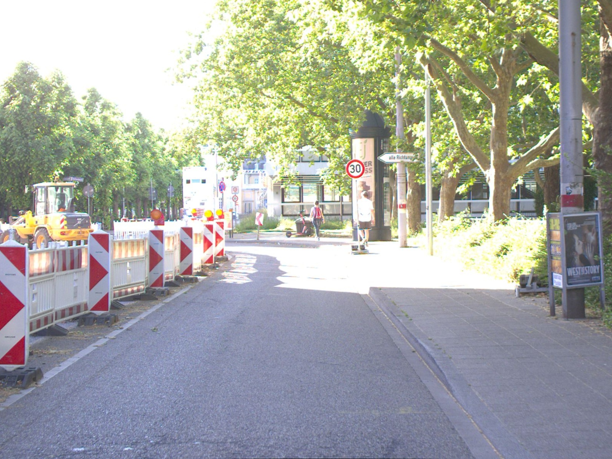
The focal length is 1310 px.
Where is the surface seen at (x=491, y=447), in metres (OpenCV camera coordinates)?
(1.21, 1.41, 8.51)

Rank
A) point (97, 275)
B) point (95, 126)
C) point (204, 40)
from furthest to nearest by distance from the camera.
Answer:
point (95, 126) → point (204, 40) → point (97, 275)

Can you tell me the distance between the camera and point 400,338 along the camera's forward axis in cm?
1584

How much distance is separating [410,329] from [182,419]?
24.1 feet

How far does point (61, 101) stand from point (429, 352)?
59.5 meters

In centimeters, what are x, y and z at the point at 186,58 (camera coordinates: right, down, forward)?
(-479, -682, 5279)

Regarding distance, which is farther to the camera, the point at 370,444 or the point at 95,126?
the point at 95,126

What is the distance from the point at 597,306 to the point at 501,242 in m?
10.7

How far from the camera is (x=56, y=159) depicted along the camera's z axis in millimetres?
67760

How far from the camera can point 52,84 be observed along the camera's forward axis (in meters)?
70.0

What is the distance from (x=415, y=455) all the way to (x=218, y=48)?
45.4 meters

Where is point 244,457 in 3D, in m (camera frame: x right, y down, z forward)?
(-0.39, 1.43, 8.31)

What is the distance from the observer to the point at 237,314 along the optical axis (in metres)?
19.5

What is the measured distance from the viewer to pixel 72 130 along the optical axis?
70.2 m

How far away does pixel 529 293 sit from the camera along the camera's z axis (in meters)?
19.3

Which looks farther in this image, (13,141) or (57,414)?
(13,141)

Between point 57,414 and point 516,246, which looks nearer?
point 57,414

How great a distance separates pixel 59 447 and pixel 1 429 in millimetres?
769

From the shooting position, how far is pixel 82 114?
77804 millimetres

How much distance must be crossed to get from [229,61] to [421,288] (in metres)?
31.0

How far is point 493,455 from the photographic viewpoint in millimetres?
8308

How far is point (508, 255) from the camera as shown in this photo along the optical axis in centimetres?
2590

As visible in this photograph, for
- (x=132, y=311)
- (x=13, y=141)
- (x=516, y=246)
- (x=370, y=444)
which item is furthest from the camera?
(x=13, y=141)
